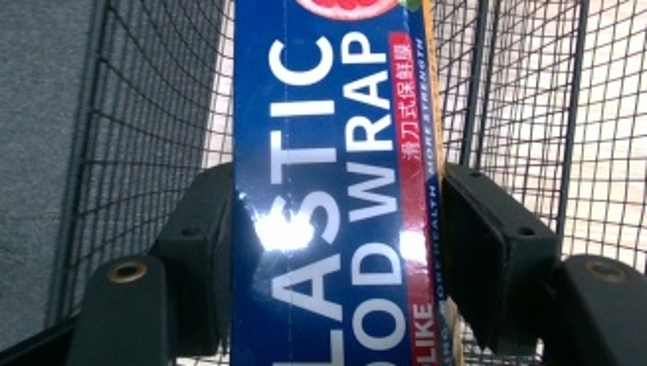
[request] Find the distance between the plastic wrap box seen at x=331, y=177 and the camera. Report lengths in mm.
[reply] In camera coordinates, the plastic wrap box seen at x=331, y=177 has a depth of 87 mm.
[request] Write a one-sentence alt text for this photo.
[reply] A blue box of plastic food wrap sits between two black gripper jaws, with black wire mesh around it.
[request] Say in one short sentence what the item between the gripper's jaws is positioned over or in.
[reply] The item between the jaws is in or above a black wire mesh basket.
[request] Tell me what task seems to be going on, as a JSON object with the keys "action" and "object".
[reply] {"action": "picking up or placing", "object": "box of plastic food wrap"}
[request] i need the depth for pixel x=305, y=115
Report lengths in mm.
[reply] The estimated depth of pixel x=305, y=115 from the camera is 89 mm.
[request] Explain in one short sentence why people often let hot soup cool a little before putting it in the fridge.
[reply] Very hot soup can warm up the fridge and the other food stored inside it.
